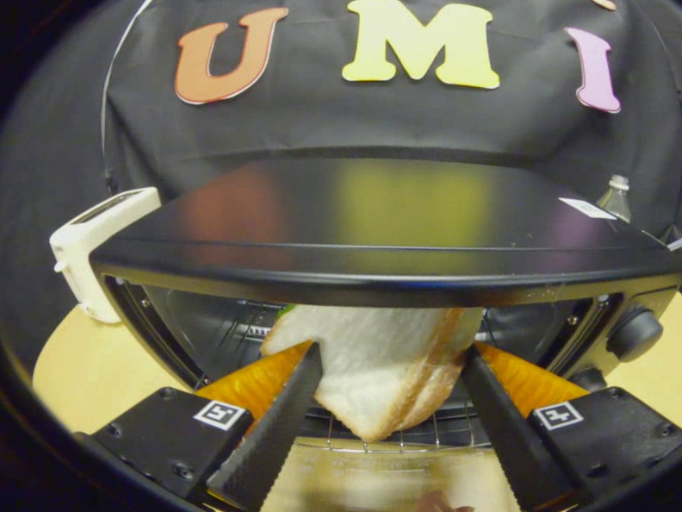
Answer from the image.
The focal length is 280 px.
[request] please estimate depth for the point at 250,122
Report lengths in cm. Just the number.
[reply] 53.7
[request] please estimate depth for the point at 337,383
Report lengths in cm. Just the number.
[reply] 14.0
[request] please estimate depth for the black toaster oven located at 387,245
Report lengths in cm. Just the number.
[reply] 9.8
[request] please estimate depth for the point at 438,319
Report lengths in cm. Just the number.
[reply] 12.0
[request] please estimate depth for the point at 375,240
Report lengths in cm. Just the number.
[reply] 10.2
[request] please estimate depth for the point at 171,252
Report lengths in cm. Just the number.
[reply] 10.3
